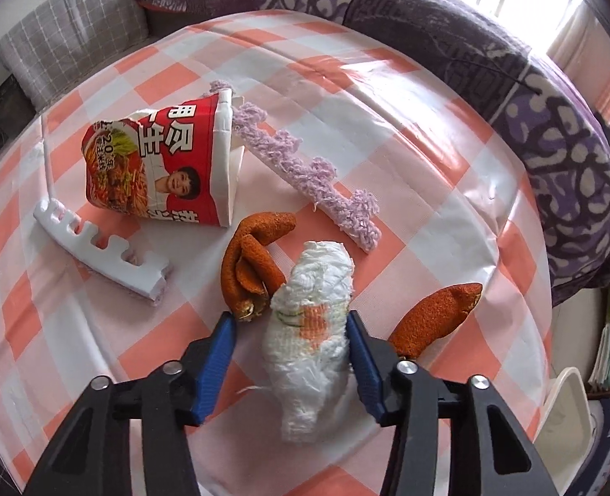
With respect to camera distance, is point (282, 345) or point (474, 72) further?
point (474, 72)

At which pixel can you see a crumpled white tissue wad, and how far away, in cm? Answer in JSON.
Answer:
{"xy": [316, 334], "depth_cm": 9.9}

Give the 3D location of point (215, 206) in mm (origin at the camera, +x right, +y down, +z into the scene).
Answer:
(-44, -20, 121)

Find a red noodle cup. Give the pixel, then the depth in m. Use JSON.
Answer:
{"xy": [161, 166], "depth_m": 0.106}

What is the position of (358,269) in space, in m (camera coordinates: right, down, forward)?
(0.029, 0.012, 0.136)

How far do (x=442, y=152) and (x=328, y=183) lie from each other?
10.8 cm

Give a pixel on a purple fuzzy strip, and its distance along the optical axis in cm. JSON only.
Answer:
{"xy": [304, 166], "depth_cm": 14.1}

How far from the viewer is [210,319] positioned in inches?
4.75

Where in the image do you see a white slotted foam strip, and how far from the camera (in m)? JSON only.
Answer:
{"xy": [102, 254], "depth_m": 0.113}

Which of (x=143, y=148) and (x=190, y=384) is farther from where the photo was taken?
(x=143, y=148)

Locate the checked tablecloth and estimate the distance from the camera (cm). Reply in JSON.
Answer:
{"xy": [442, 187], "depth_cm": 15.5}

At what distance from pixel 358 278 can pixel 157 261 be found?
4.20 inches

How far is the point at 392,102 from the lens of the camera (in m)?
0.185

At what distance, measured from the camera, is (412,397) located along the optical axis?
62mm

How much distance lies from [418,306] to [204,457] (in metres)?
0.133

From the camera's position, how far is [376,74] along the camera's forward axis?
205 millimetres

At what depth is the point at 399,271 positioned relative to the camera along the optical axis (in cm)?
13.7

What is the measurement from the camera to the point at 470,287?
0.113m

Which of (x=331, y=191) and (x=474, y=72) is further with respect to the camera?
(x=474, y=72)

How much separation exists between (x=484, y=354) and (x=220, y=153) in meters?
0.186

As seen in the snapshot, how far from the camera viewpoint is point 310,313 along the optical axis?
3.97 inches

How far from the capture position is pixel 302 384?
88 mm
